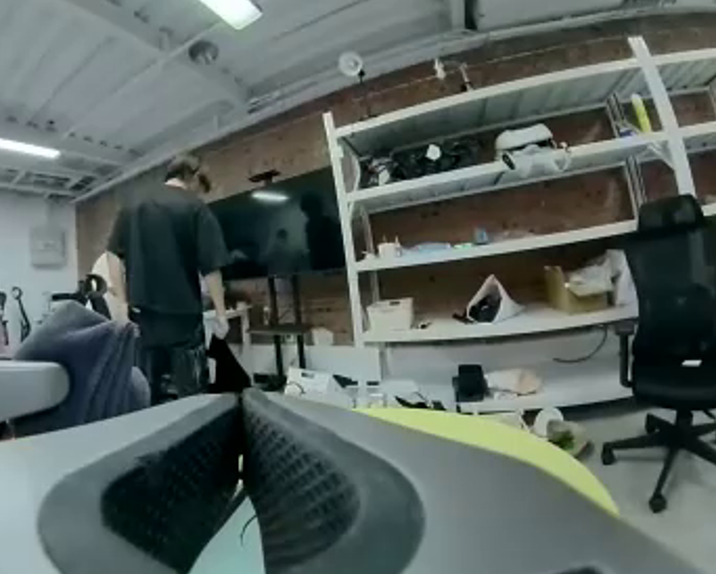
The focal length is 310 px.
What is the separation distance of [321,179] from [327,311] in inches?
44.89

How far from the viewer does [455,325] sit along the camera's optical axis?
6.522 ft

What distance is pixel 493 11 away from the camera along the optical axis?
190.5 centimetres

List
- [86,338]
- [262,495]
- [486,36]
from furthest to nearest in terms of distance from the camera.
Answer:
1. [486,36]
2. [86,338]
3. [262,495]

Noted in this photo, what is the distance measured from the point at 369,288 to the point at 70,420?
2.508 metres

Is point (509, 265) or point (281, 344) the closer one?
point (509, 265)

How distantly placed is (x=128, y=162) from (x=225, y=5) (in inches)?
119.43

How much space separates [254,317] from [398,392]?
1535 mm

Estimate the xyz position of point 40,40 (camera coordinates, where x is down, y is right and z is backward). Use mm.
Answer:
(-1818, -2174, -1079)

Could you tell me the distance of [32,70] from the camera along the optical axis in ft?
4.143

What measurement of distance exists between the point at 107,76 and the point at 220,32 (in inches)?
45.02

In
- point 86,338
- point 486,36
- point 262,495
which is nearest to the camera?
point 262,495

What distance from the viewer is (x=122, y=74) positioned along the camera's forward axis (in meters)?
1.827

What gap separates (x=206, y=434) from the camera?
0.090 meters

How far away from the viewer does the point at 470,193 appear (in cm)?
241.2

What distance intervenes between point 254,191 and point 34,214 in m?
3.945

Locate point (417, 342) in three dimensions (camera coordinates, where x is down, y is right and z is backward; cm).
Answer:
(43.3, 47.3, -261.5)

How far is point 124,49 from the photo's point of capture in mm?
1579

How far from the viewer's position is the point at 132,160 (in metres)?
3.250

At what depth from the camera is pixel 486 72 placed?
2.296 metres

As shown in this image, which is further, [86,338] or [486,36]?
[486,36]

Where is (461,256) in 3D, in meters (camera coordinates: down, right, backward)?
(-0.162, 0.590, -1.867)
